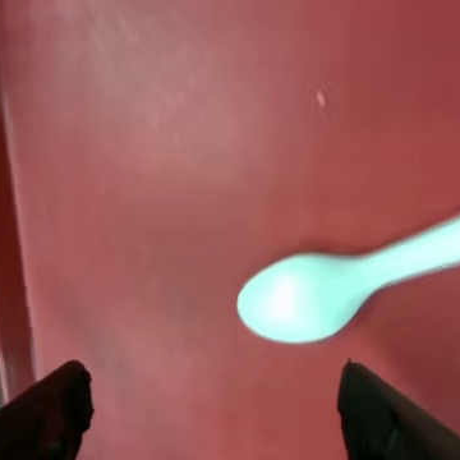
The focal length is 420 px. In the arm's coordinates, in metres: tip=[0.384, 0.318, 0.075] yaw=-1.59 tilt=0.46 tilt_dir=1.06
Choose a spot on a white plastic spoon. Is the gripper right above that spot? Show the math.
White plastic spoon: pixel (300, 300)
Spot straight below the gripper: (289, 281)
Gap right in the picture ≈ 0.004 m
Gap up in the picture ≈ -0.007 m
Picture right, in the arm's axes = (cos(yaw), sin(yaw)) = (cos(-1.59), sin(-1.59)) = (-0.019, -1.000)
Picture up, in the arm's axes = (-sin(yaw), cos(yaw)) = (1.000, -0.019)
Move = gap right * picture right + gap up * picture up = 0.004 * (-0.019, -1.000) + (-0.007) * (1.000, -0.019) = (-0.007, -0.004) m
Goal = tip + move = (0.384, 0.318) + (-0.007, -0.004) = (0.377, 0.314) m
Distance to move = sqrt((-0.007)^2 + (-0.004)^2) = 0.008 m
Lined up (within 0.02 m)? 0.008 < 0.02, so yes
